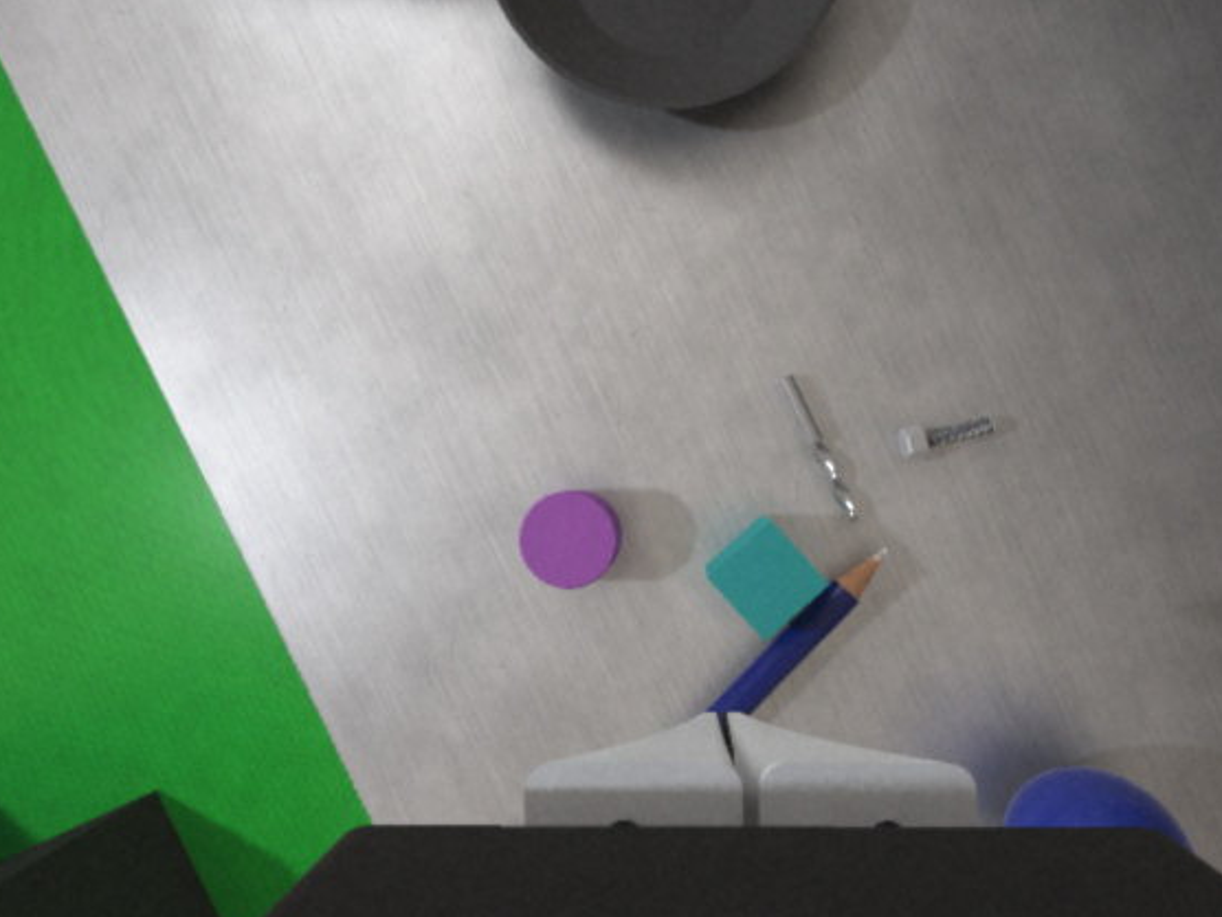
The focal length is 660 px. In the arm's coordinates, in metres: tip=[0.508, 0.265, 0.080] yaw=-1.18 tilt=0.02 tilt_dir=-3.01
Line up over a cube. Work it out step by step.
Cube: at (765, 577)
Spot straight below the gripper: (704, 608)
Gap right in the image ≈ 0.023 m
Gap up in the image ≈ 0.020 m
Image right, in the arm's axes = (cos(yaw), sin(yaw)) = (cos(-1.18), sin(-1.18)) = (0.381, -0.925)
Image up, in the arm's axes = (-sin(yaw), cos(yaw)) = (0.925, 0.381)
Move = gap right × image right + gap up × image up = 0.023 × (0.381, -0.925) + 0.020 × (0.925, 0.381) = (0.027, -0.014) m
Goal = tip + move = (0.508, 0.265) + (0.027, -0.014) = (0.535, 0.251) m
Length of the move = √(0.027² + (-0.014)²) = 0.030 m
Lined up before the move (within 0.02 m)? 0.030 ≥ 0.02, so no
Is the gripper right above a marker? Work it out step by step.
Marker: at (796, 641)
Spot straight below the gripper: (704, 608)
Gap right in the image ≈ 0.038 m
Gap up in the image ≈ -0.010 m
Image right, in the arm's axes = (cos(yaw), sin(yaw)) = (cos(-1.18), sin(-1.18)) = (0.381, -0.925)
Image up, in the arm's axes = (-sin(yaw), cos(yaw)) = (0.925, 0.381)
Move = gap right × image right + gap up × image up = 0.038 × (0.381, -0.925) + (-0.010) × (0.925, 0.381) = (0.005, -0.039) m
Goal = tip + move = (0.508, 0.265) + (0.005, -0.039) = (0.513, 0.226) m
Length of the move = √(0.005² + (-0.039)²) = 0.039 m
Lined up (within 0.02 m)? 0.039 ≥ 0.02, so no
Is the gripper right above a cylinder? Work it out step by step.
Cylinder: at (570, 537)
Spot straight below the gripper: (704, 608)
Gap right in the image ≈ -0.054 m
Gap up in the image ≈ 0.033 m
Image right, in the arm's axes = (cos(yaw), sin(yaw)) = (cos(-1.18), sin(-1.18)) = (0.381, -0.925)
Image up, in the arm's axes = (-sin(yaw), cos(yaw)) = (0.925, 0.381)
Move = gap right × image right + gap up × image up = -0.054 × (0.381, -0.925) + 0.033 × (0.925, 0.381) = (0.010, 0.063) m
Goal = tip + move = (0.508, 0.265) + (0.010, 0.063) = (0.518, 0.328) m
Length of the move = √(0.010² + 0.063²) = 0.064 m
Lined up (within 0.02 m)? 0.064 ≥ 0.02, so no
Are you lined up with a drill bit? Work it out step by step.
Drill bit: at (816, 438)
Spot straight below the gripper: (704, 608)
Gap right in the image ≈ 0.047 m
Gap up in the image ≈ 0.075 m
Image right, in the arm's axes = (cos(yaw), sin(yaw)) = (cos(-1.18), sin(-1.18)) = (0.381, -0.925)
Image up, in the arm's axes = (-sin(yaw), cos(yaw)) = (0.925, 0.381)
Move = gap right × image right + gap up × image up = 0.047 × (0.381, -0.925) + 0.075 × (0.925, 0.381) = (0.087, -0.015) m
Goal = tip + move = (0.508, 0.265) + (0.087, -0.015) = (0.595, 0.250) m
Length of the move = √(0.087² + (-0.015)²) = 0.088 m
Lined up (within 0.02 m)? 0.088 ≥ 0.02, so no
